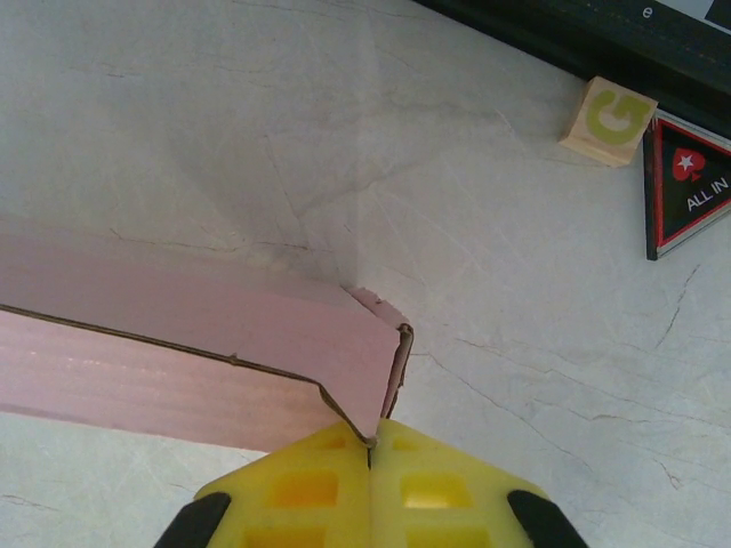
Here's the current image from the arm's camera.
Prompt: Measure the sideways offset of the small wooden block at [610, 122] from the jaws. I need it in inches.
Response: 4.3 to the right

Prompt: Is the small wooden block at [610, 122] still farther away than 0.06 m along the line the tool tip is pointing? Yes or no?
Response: Yes

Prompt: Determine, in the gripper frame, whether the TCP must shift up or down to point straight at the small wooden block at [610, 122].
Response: up

